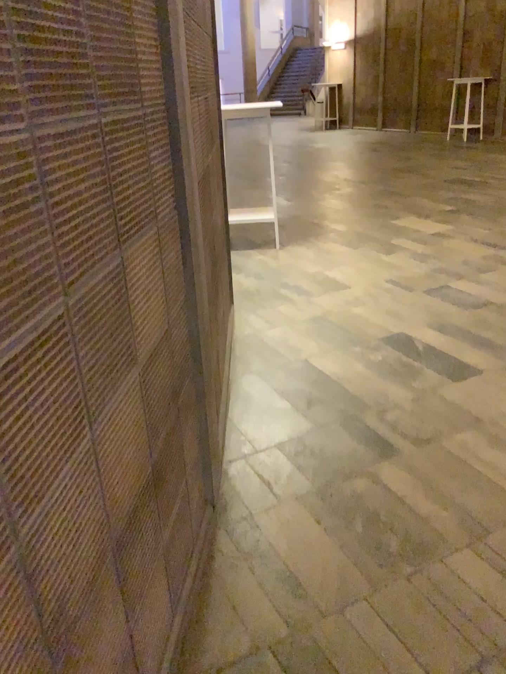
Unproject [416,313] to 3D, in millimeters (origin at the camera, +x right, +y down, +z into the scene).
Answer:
(1013, -101, 3441)

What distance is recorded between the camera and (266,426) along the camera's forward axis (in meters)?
2.40

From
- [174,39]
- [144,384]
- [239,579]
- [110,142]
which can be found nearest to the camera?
[110,142]

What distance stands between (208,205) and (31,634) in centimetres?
232

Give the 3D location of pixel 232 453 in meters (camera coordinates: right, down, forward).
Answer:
(-0.08, 0.50, 2.24)

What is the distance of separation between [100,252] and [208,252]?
177cm

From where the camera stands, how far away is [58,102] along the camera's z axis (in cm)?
85

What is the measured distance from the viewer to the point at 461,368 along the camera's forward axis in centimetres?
278

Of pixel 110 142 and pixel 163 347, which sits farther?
pixel 163 347

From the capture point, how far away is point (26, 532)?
30.1 inches

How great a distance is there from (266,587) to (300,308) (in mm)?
2183

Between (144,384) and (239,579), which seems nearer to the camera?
(144,384)

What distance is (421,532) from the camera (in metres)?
1.82

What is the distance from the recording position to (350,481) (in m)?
2.05

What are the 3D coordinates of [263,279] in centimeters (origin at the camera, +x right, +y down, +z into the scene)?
(9, -38, 418)

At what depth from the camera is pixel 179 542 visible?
1.58 meters

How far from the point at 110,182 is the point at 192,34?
72 cm

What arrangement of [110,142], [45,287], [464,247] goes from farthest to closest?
[464,247] → [110,142] → [45,287]

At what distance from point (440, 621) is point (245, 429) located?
1.09 metres

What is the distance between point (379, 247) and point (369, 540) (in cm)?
329

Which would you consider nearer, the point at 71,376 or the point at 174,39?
the point at 71,376

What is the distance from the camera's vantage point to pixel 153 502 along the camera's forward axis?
1329 millimetres

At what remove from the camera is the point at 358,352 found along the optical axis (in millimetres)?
3000
